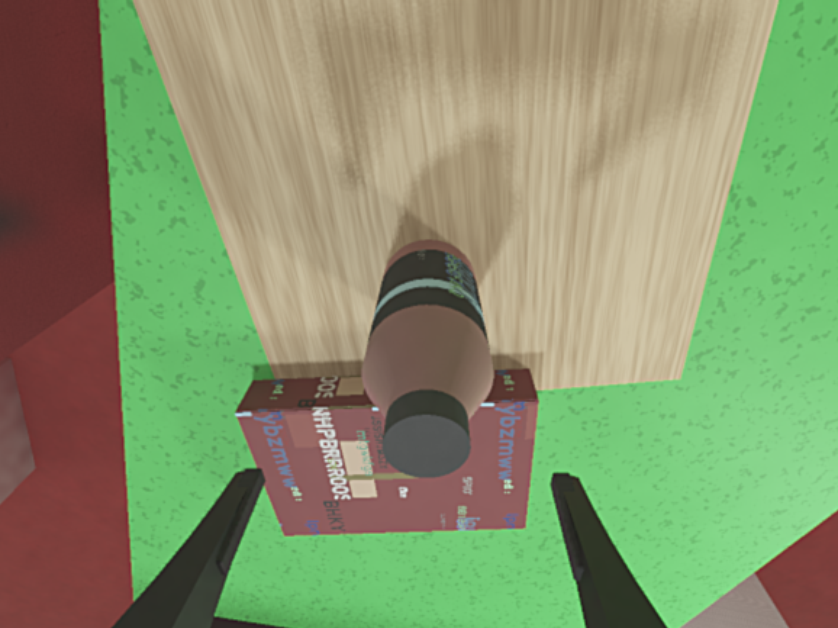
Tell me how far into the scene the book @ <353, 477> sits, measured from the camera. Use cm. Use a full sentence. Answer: In camera coordinates, the book @ <353, 477> has a depth of 30.0 centimeters.
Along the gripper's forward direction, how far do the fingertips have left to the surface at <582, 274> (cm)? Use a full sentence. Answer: Projected onto the approach axis, the distance from the fingertips to the surface at <582, 274> comes to 13.5 centimeters.
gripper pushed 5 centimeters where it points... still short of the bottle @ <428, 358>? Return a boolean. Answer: False
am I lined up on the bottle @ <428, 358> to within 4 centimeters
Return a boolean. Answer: True
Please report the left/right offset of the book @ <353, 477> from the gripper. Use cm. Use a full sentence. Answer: To be in line with the book @ <353, 477>, the fingertips should slide 4.7 centimeters left.
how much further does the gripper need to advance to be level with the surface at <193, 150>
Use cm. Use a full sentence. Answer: For the fingertips to be even with the surface at <193, 150>, the arm must advance 13.3 centimeters.
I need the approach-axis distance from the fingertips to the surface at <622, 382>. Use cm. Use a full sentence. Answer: The forward distance from the fingertips along the gripper's axis to the surface at <622, 382> is 13.5 centimeters.
